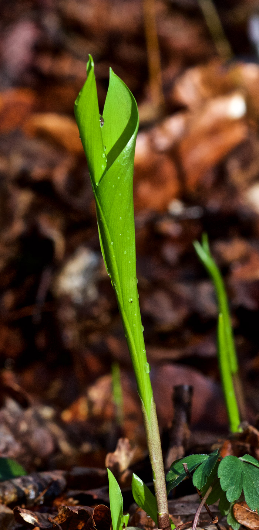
The depth at the small green seedling at column 223, row 338 is 19 cm.
At its longest, the small green seedling at column 223, row 338 measures roughly 8 cm.
The direct distance between the small green seedling at column 223, row 338 and the green leaf sheath at column 114, row 202 works out to 8 cm.
The longest side of the green leaf sheath at column 114, row 202 is approximately 10 cm.
